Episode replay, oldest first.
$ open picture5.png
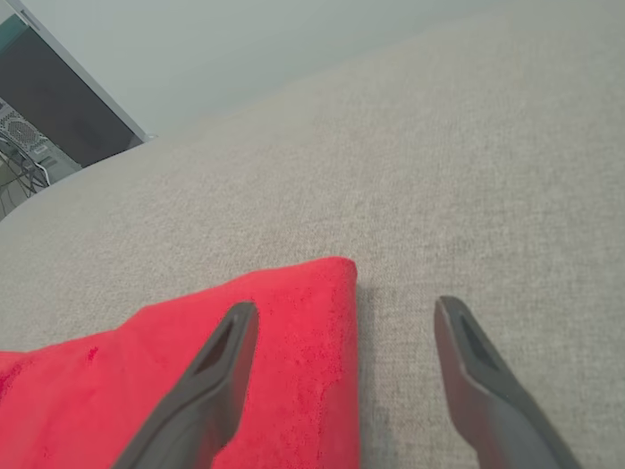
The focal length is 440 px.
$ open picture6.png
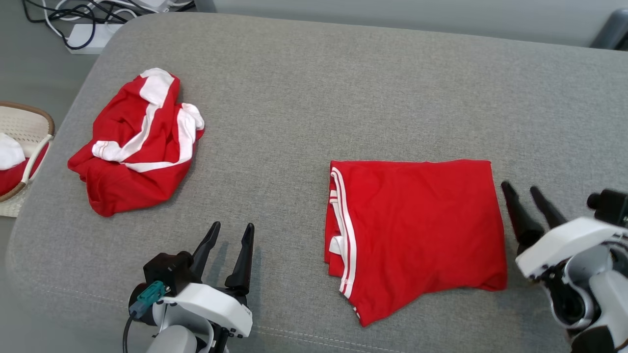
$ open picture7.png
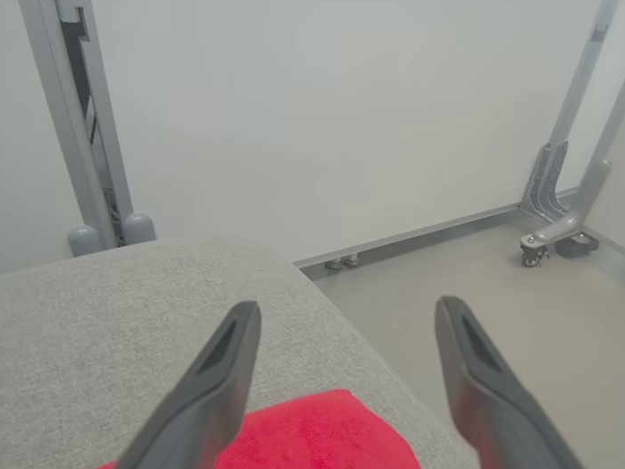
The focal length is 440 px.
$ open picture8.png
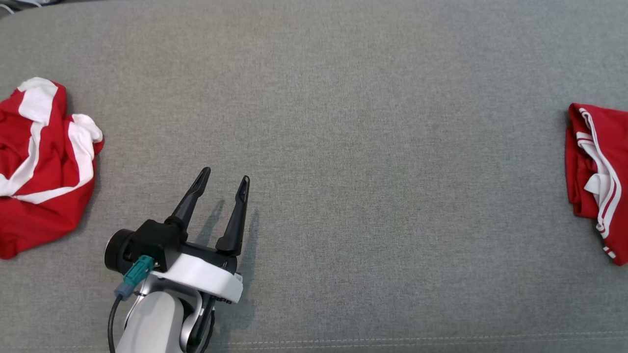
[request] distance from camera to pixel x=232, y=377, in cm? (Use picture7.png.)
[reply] 8 cm
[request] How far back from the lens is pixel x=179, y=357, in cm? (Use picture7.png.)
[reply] 26 cm
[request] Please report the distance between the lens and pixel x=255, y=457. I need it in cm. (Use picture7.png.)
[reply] 18 cm
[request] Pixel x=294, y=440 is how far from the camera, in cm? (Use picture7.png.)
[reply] 19 cm
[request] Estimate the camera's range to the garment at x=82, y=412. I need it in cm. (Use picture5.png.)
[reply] 17 cm
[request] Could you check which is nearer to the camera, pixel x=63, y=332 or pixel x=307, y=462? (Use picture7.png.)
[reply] pixel x=307, y=462
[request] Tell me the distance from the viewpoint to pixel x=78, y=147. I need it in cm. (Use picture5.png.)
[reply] 137 cm
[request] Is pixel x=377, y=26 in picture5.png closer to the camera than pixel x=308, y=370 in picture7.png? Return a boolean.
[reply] false
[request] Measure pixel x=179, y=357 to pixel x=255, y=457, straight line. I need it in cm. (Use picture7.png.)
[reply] 10 cm
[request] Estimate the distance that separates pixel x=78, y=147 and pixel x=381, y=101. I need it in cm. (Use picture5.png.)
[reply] 134 cm
